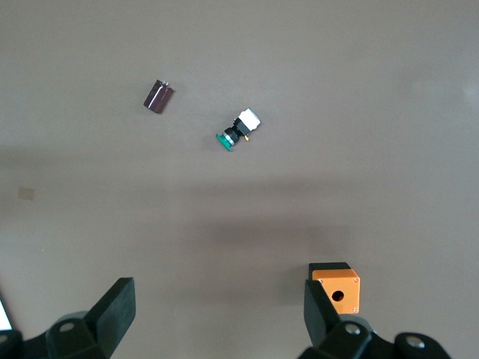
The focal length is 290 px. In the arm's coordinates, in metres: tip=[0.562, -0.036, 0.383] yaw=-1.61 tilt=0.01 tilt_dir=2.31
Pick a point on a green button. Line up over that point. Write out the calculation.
Green button: at (238, 129)
Where the gripper would land: (235, 187)
Gap right in the image ≈ 0.008 m
Gap up in the image ≈ 0.105 m
Image right, in the arm's axes = (cos(yaw), sin(yaw)) = (cos(-1.61), sin(-1.61)) = (-0.039, -0.999)
Image up, in the arm's axes = (-sin(yaw), cos(yaw)) = (0.999, -0.039)
Move = gap right × image right + gap up × image up = 0.008 × (-0.039, -0.999) + 0.105 × (0.999, -0.039) = (0.105, -0.012) m
Target = tip + move = (0.562, -0.036) + (0.105, -0.012) = (0.667, -0.048) m
Length of the move = √(0.105² + (-0.012)²) = 0.106 m
Lined up already (within 0.02 m)? 0.106 ≥ 0.02, so no
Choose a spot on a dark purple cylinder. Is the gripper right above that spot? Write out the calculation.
Dark purple cylinder: at (159, 96)
Where the gripper would land: (235, 187)
Gap right in the image ≈ -0.128 m
Gap up in the image ≈ 0.163 m
Image right, in the arm's axes = (cos(yaw), sin(yaw)) = (cos(-1.61), sin(-1.61)) = (-0.039, -0.999)
Image up, in the arm's axes = (-sin(yaw), cos(yaw)) = (0.999, -0.039)
Move = gap right × image right + gap up × image up = -0.128 × (-0.039, -0.999) + 0.163 × (0.999, -0.039) = (0.168, 0.122) m
Target = tip + move = (0.562, -0.036) + (0.168, 0.122) = (0.730, 0.086) m
Length of the move = √(0.168² + 0.122²) = 0.208 m
Lined up (within 0.02 m)? 0.208 ≥ 0.02, so no
